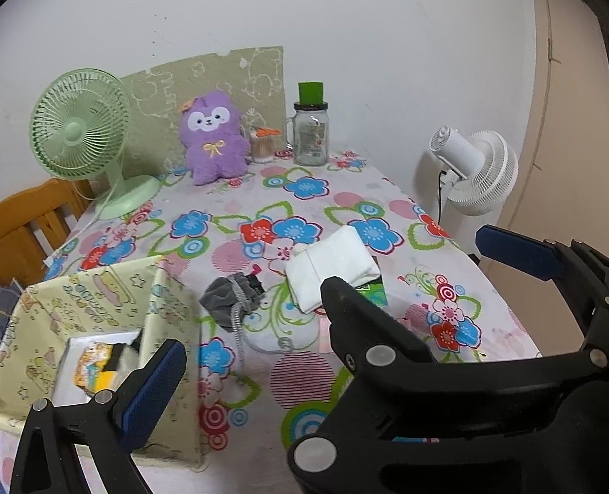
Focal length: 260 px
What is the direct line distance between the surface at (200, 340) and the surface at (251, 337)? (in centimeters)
approximately 5.5 centimeters
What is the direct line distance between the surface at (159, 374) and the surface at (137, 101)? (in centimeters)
approximately 66.5 centimeters
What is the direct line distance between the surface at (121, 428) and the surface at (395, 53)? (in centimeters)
approximately 85.8 centimeters
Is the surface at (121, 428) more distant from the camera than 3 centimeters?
yes
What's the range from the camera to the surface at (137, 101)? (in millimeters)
approximately 473 millimeters
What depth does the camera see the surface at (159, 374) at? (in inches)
approximately 3.1 inches
